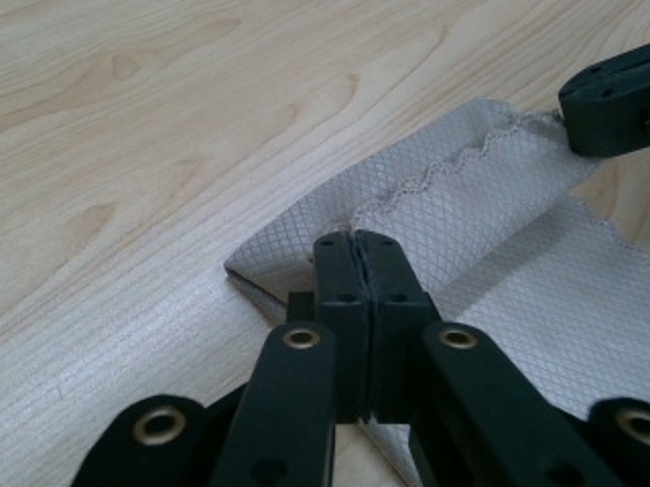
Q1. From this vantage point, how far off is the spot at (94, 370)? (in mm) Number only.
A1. 125

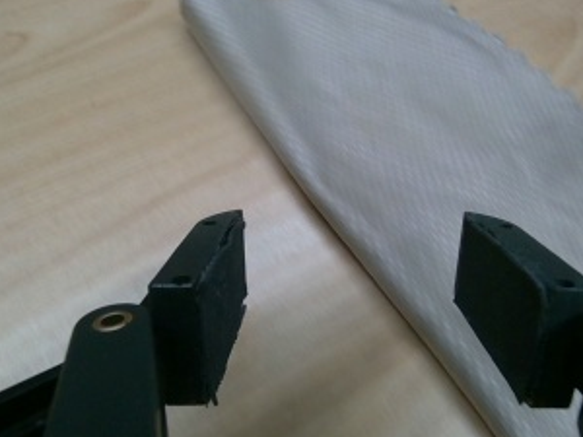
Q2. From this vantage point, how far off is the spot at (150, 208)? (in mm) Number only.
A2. 135

